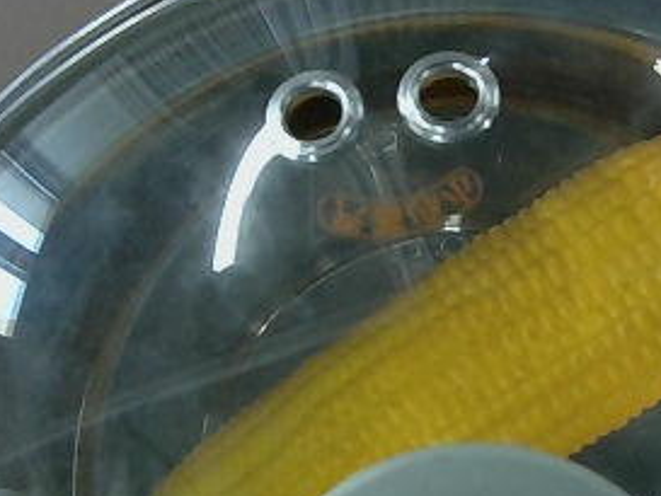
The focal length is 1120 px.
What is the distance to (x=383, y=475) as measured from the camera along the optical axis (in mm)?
158

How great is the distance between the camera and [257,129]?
0.251 m

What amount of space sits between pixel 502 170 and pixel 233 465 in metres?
0.094

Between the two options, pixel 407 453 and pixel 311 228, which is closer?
pixel 407 453

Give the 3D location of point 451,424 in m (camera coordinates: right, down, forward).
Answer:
(0.025, 0.036, 0.232)

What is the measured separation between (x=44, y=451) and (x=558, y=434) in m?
0.113

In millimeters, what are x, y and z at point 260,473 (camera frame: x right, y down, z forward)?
(-15, 48, 243)

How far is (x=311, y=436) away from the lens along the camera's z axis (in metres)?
0.240

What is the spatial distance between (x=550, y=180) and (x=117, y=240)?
0.097 meters

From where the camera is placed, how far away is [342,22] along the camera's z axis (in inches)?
8.96

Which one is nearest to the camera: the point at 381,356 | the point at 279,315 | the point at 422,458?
the point at 422,458

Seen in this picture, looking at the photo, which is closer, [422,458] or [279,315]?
[422,458]

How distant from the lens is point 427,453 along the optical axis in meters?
0.159

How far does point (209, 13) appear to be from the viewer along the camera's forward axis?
21.4cm

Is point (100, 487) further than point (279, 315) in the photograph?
No

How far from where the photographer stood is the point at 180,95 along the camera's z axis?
0.756ft

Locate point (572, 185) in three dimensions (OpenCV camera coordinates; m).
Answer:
(0.052, -0.014, 0.239)

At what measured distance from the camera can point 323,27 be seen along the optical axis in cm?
22.8

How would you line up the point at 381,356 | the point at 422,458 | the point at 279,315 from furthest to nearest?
the point at 279,315, the point at 381,356, the point at 422,458

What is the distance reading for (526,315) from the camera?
23.0cm

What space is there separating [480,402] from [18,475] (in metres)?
0.101

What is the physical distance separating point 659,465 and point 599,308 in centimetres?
6.9
